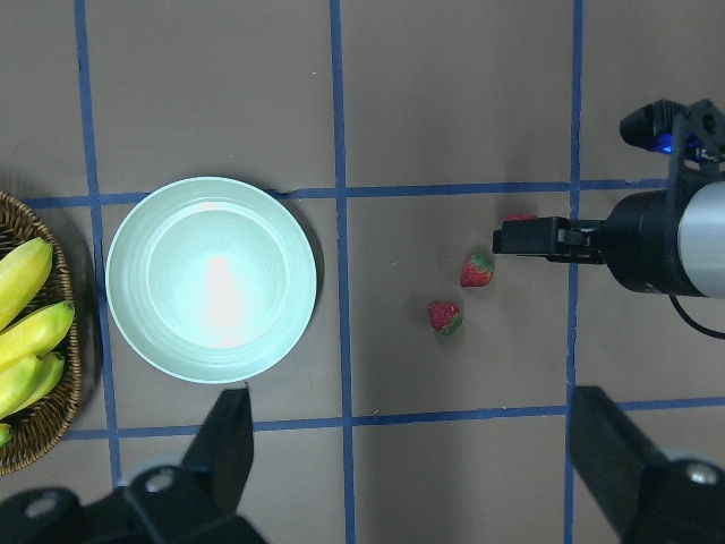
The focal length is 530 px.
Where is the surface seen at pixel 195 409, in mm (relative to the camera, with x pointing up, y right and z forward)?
(-142, -179, 538)

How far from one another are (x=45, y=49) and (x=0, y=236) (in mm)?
180

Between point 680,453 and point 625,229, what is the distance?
1.238ft

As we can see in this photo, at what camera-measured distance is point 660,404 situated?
1.873 feet

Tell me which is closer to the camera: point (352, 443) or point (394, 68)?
point (394, 68)

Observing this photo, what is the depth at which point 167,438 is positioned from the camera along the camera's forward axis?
0.540 m

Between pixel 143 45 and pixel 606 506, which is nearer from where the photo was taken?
pixel 606 506

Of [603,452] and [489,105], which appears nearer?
[603,452]

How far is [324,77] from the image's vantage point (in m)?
0.512

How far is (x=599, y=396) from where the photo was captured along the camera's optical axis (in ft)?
0.443

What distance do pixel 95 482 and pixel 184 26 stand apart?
1.512 ft

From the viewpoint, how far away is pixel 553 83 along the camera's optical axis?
1.726 feet

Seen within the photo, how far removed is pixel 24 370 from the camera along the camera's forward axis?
0.449 m

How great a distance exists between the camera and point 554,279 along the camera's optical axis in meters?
0.548

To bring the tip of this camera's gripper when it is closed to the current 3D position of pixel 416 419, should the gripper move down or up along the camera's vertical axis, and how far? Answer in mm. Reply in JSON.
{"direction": "down", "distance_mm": 118}

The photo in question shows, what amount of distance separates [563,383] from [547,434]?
5.8 cm

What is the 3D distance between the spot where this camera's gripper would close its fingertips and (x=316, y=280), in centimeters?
35.7

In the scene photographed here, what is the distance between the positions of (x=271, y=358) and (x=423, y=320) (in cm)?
15.7

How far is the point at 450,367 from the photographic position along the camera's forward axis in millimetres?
551

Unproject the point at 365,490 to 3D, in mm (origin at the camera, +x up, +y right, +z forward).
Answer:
(-233, -6, 560)

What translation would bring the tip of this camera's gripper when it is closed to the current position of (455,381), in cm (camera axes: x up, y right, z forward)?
(-7.7, 7.7, 39.4)

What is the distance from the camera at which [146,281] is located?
0.511m

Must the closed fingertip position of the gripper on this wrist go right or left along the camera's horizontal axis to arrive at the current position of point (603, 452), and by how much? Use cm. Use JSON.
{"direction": "right", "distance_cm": 4.2}

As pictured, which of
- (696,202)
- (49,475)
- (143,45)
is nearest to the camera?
(696,202)

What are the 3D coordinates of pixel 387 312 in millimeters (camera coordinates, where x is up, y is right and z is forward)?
(-43, 17, 541)

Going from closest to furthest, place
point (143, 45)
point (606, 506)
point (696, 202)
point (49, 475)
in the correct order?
point (606, 506)
point (696, 202)
point (143, 45)
point (49, 475)

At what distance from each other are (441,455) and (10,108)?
1.785 feet
